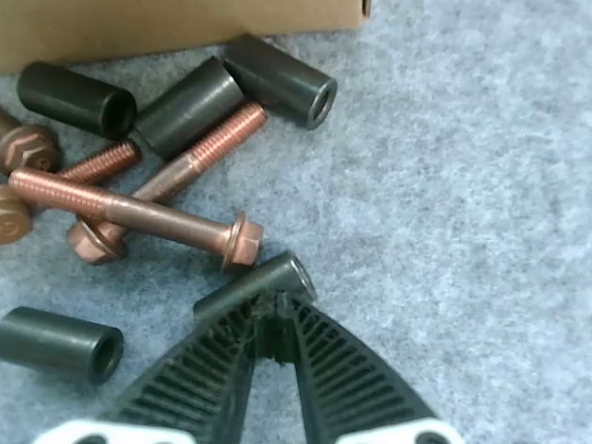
- For this photo, is the spot at pixel (34, 216) or the spot at pixel (128, 430) closer to the camera?
- The spot at pixel (128, 430)
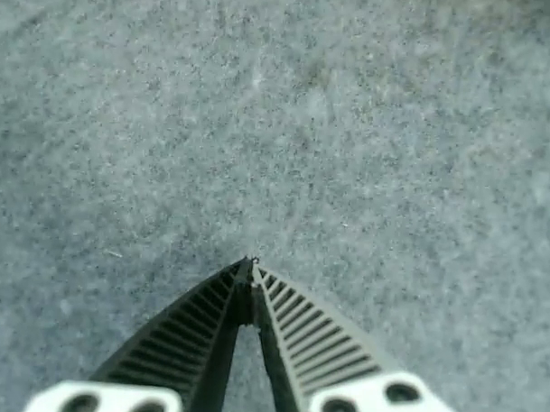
- For this photo, is the spot at pixel (486, 35) or the spot at pixel (327, 338) closer to the camera?
- The spot at pixel (327, 338)
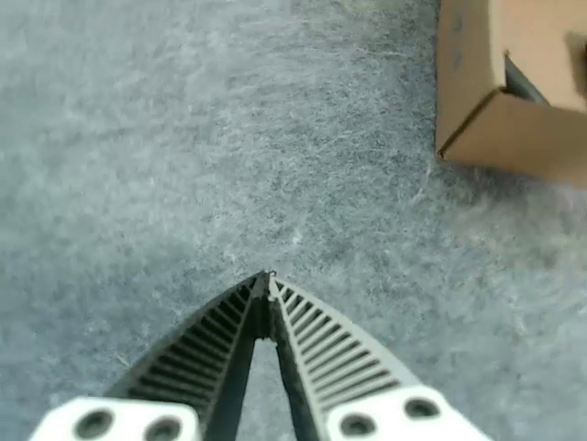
- For this photo, is the spot at pixel (559, 221) or the spot at pixel (385, 412) closer to the camera?
- The spot at pixel (385, 412)
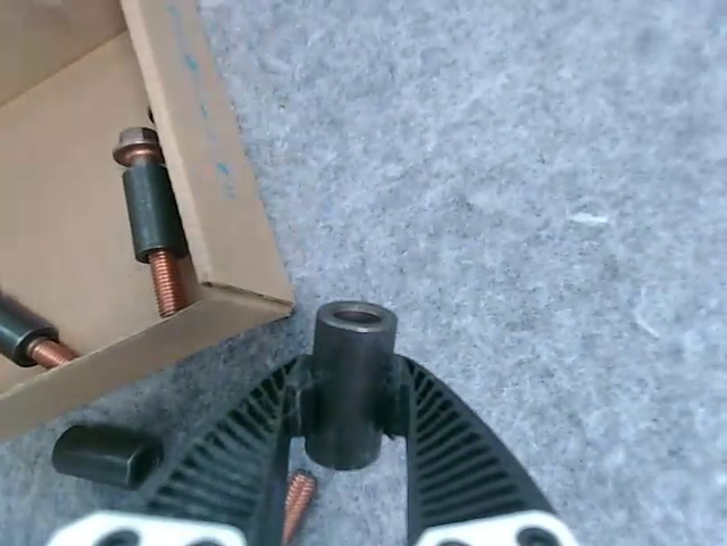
- For this photo, is the spot at pixel (169, 150) or the spot at pixel (503, 239) closer to the camera?
- The spot at pixel (169, 150)
